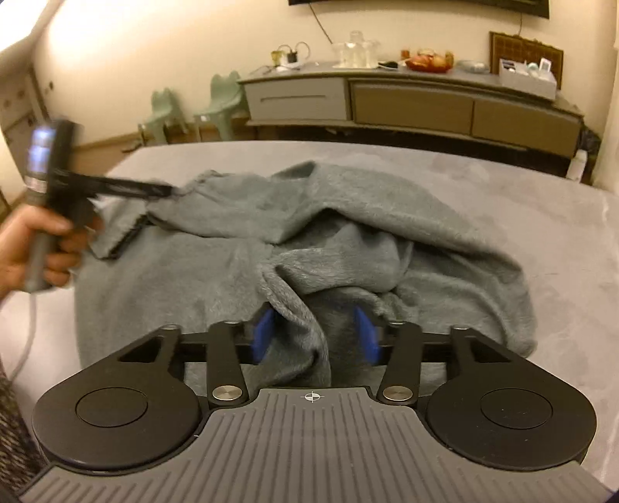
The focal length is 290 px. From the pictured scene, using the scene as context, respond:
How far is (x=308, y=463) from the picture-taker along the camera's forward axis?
0.046 m

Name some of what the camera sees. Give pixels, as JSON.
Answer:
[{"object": "grey bench", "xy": [503, 186]}, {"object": "fleece garment", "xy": [232, 240]}]

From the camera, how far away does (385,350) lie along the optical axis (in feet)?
0.287

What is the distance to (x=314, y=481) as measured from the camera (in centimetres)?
4.2
